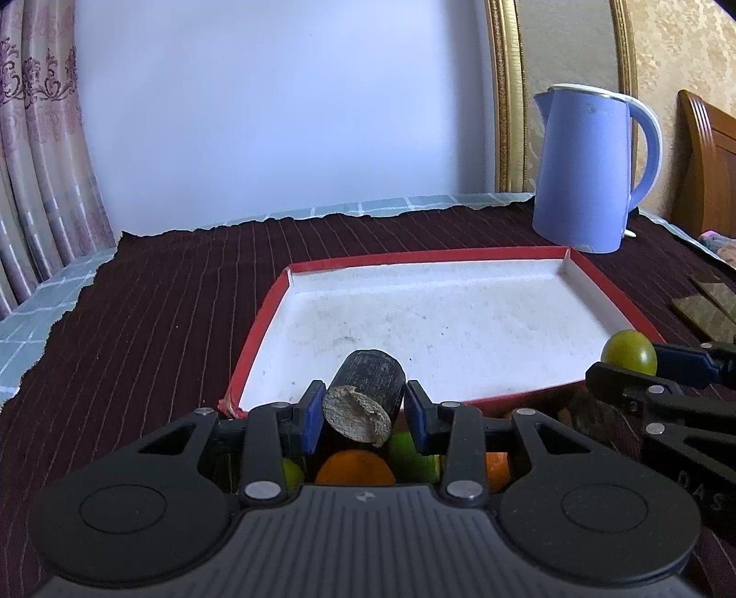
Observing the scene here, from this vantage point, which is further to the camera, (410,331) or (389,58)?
(389,58)

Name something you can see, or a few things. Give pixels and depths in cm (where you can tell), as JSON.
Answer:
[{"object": "red tray", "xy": [258, 341], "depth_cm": 26.0}, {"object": "maroon cloth", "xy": [152, 299], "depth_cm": 39.0}, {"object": "green fruit", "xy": [407, 453]}]

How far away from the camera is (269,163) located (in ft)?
2.73

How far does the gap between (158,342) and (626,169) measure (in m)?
0.63

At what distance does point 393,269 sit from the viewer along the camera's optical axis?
1.136 ft

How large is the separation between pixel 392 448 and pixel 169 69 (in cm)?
104.4

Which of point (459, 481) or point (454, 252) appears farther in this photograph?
point (454, 252)

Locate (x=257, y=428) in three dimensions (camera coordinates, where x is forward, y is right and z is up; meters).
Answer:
(0.086, -0.029, -0.033)

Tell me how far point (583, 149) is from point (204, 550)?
0.50 metres

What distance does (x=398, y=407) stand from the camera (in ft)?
0.44

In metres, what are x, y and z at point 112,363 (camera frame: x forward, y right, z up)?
(0.283, -0.261, -0.059)

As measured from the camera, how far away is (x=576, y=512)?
47 millimetres

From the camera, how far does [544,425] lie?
82 millimetres

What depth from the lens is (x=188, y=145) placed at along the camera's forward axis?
0.80 meters

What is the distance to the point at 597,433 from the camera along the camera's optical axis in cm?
17.5

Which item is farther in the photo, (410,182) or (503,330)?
(410,182)

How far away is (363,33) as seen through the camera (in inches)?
25.11

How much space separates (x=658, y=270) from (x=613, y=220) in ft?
0.32
